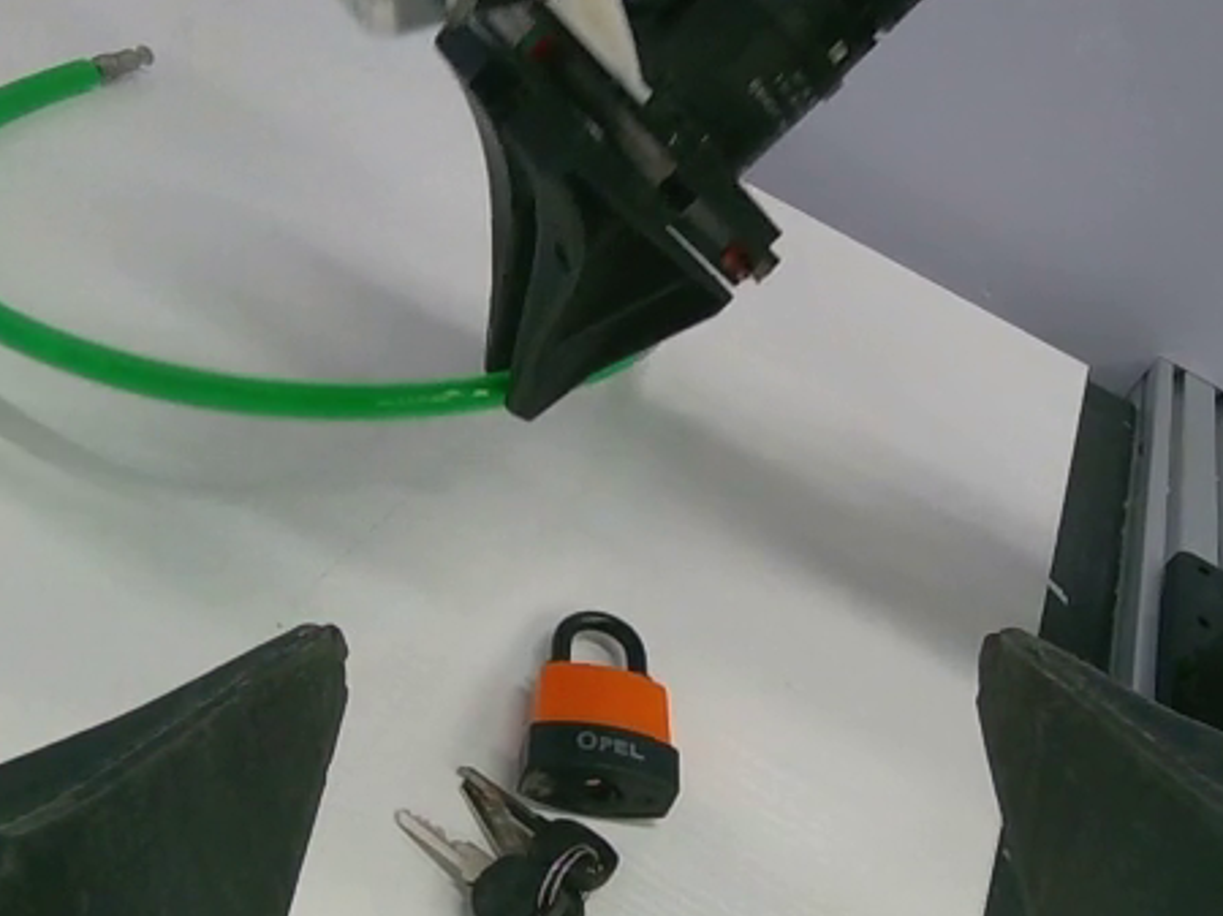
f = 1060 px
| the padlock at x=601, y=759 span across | 41 millimetres. |
